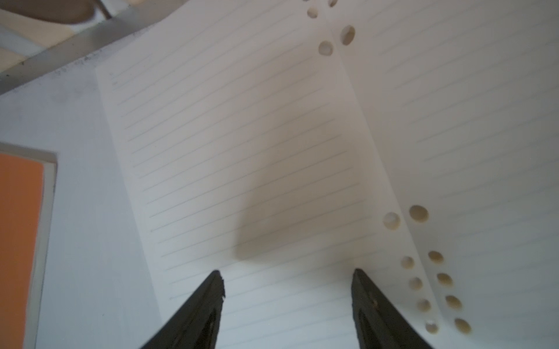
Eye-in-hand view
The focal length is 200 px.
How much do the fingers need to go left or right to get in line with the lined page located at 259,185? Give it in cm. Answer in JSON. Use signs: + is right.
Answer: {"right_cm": -1.3}
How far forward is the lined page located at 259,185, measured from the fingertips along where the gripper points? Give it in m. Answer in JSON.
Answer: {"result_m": 0.032}
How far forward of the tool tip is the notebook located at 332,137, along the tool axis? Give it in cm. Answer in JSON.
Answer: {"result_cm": 3.6}
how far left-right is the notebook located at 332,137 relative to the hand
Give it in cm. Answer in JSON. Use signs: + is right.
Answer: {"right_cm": 2.6}
